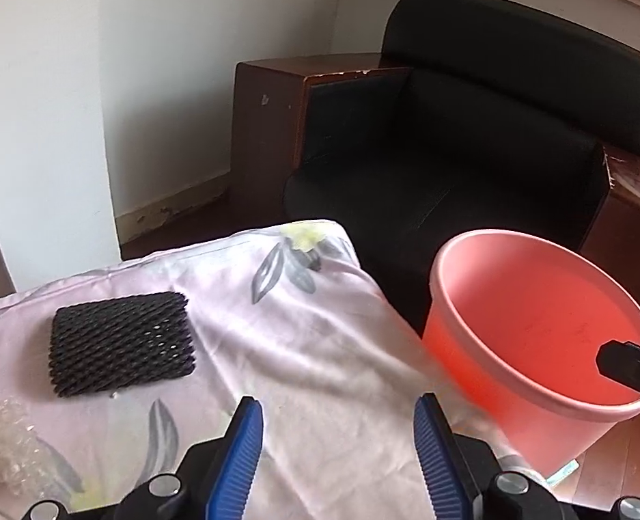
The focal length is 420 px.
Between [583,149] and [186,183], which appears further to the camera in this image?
[186,183]

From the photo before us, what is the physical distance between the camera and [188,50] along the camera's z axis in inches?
41.87

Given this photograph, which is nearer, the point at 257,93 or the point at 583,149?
the point at 257,93

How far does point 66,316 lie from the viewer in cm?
25.2

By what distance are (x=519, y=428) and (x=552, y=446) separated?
4.2 centimetres

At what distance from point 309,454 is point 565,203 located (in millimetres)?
953

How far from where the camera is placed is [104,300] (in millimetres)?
272

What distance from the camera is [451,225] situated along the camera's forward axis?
731mm

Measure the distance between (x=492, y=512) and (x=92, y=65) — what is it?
33.70 inches

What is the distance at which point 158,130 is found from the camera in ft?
3.69

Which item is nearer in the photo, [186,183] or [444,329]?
[444,329]

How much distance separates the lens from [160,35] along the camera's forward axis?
96.0 cm

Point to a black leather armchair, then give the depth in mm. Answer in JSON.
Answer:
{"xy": [481, 137], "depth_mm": 999}

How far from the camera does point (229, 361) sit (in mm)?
271

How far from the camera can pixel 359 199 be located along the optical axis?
77.3 cm

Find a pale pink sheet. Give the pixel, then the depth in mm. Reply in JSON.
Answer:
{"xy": [344, 355], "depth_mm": 278}

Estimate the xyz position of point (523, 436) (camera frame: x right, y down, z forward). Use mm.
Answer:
(141, 120, 248)

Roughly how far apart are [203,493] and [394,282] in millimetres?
675

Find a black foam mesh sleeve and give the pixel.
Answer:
(120, 342)

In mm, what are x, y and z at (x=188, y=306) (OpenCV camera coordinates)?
(-97, 33, 300)
